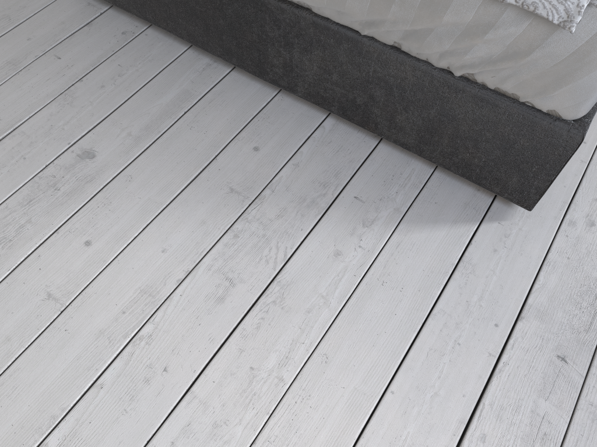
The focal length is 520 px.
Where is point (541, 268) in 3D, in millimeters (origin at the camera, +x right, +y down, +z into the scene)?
(593, 115, 1261)

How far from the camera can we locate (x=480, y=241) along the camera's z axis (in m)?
1.30

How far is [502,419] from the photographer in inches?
42.1

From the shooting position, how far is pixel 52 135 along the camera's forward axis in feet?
4.75

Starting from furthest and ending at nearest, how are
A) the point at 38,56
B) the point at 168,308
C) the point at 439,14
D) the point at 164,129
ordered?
the point at 38,56, the point at 164,129, the point at 168,308, the point at 439,14

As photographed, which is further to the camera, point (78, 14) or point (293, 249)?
point (78, 14)

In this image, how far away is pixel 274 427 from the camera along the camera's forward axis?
3.44 ft

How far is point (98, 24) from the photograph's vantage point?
171cm

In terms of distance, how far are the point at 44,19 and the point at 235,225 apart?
1045 mm

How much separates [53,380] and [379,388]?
69 cm

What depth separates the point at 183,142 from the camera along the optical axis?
1.45 meters

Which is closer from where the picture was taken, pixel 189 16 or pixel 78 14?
pixel 189 16

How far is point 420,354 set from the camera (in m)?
1.14

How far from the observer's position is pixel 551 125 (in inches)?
43.0

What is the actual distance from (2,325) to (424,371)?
0.94m

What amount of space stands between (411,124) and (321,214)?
12.9 inches

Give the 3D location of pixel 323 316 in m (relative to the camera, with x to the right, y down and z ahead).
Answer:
(0.06, 0.22, 1.18)

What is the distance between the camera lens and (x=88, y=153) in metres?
1.42

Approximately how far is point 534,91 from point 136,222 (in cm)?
97

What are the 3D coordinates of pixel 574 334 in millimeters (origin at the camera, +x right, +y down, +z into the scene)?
(626, 256, 1173)

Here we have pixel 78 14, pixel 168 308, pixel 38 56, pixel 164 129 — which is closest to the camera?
pixel 168 308

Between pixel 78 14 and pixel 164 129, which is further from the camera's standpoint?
pixel 78 14

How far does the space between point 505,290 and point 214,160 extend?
2.67 feet
